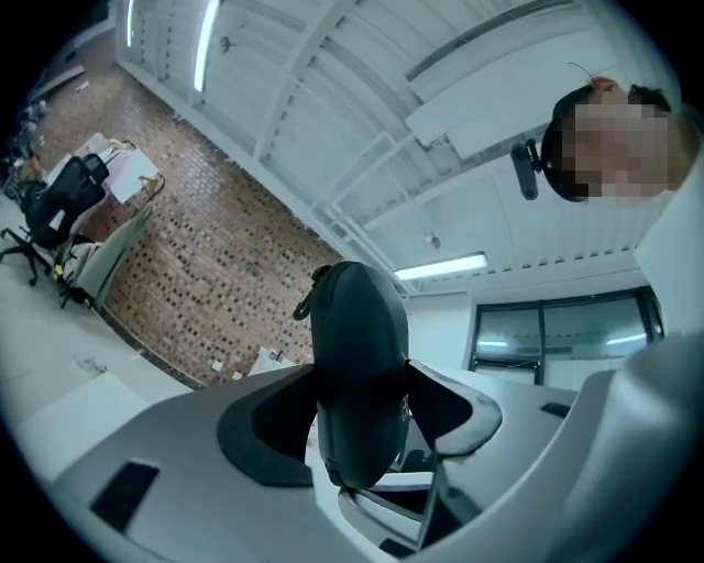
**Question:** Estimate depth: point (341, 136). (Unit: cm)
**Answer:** 145.7 cm

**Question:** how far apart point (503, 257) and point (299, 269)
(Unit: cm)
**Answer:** 269.6 cm

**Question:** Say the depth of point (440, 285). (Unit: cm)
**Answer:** 271.9 cm

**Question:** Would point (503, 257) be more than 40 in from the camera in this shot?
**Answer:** yes

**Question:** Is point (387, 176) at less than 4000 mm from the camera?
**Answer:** yes

